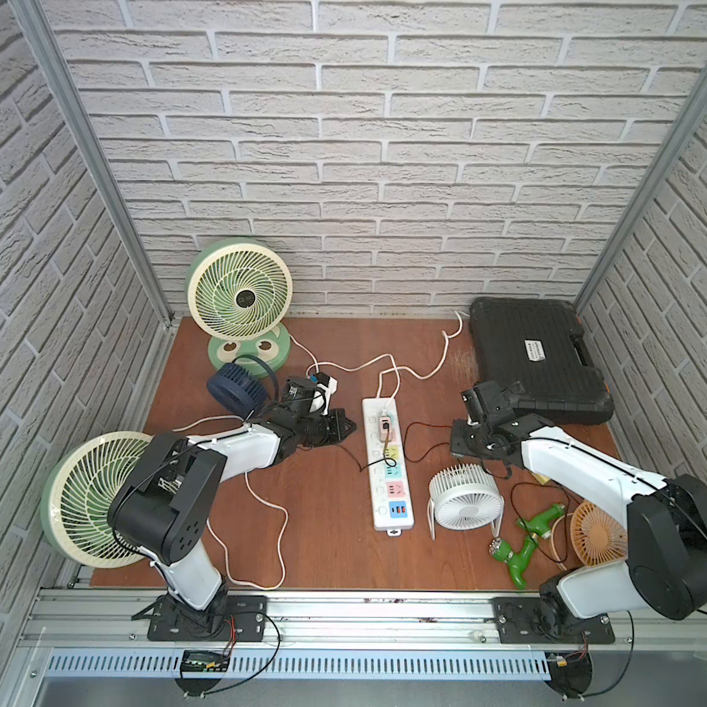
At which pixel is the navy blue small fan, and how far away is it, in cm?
(235, 387), 92.4 cm
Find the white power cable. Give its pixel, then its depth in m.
(253, 585), 0.780 m
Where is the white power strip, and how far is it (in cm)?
(392, 508), 85.7 cm
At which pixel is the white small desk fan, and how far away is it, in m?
(463, 497), 0.771 m
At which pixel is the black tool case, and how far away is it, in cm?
(537, 341), 107.9 cm
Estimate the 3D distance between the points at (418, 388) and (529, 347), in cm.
29.5
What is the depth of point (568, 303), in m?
1.179
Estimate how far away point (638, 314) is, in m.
0.989
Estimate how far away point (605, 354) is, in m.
1.122
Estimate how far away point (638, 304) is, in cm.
99.7
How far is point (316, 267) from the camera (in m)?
1.137
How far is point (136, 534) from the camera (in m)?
0.469
